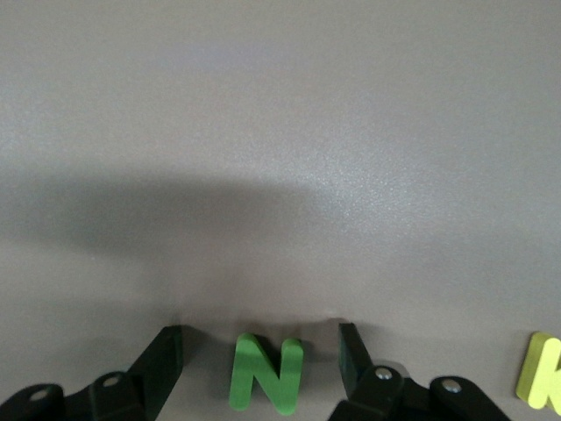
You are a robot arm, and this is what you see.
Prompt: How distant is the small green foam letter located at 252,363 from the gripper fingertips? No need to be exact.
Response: I'd put it at 0.02 metres.

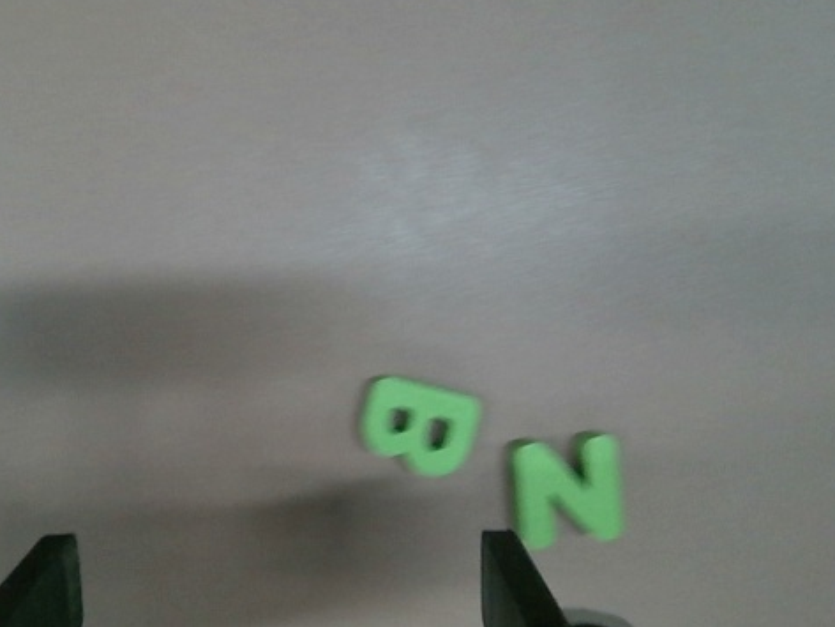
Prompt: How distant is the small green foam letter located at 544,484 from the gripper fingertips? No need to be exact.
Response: I'd put it at 0.08 metres.

